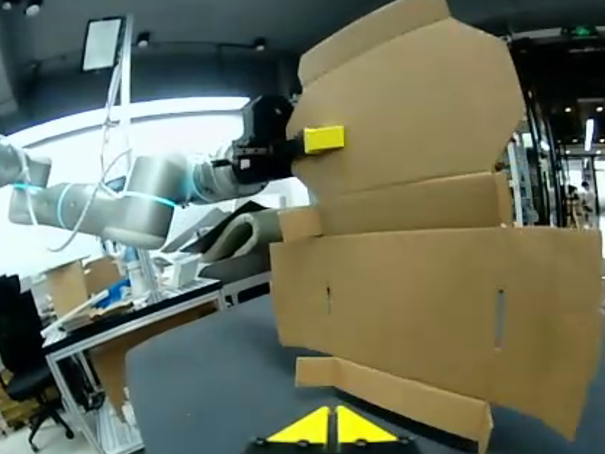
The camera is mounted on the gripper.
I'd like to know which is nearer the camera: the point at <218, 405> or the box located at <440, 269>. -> box located at <440, 269>
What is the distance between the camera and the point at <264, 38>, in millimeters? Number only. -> 3197
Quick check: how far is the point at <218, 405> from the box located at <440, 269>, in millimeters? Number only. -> 330
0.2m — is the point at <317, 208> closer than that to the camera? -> no
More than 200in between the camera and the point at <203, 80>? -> no
